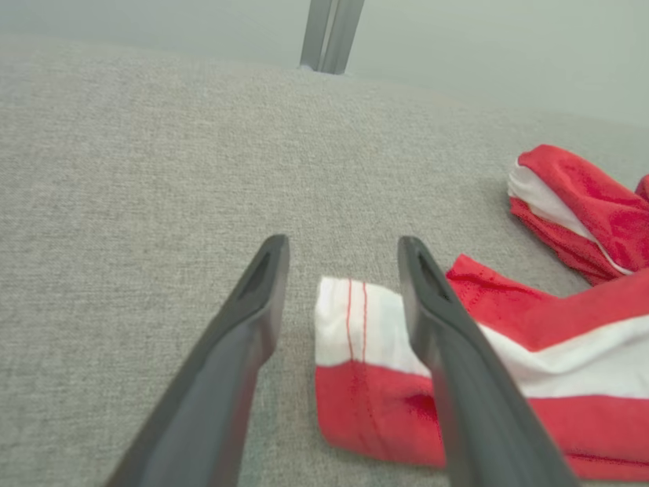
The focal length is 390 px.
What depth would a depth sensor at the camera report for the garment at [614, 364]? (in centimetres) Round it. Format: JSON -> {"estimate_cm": 14}
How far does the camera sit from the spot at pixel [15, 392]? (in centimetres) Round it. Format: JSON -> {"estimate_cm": 12}
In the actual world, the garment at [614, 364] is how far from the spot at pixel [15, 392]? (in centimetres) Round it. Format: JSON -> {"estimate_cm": 21}
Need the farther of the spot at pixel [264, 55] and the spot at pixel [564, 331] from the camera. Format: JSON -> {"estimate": "spot at pixel [264, 55]"}
